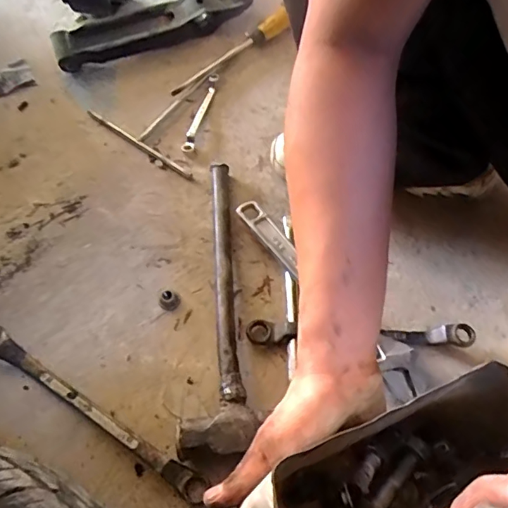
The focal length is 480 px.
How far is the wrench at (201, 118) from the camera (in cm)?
68.6
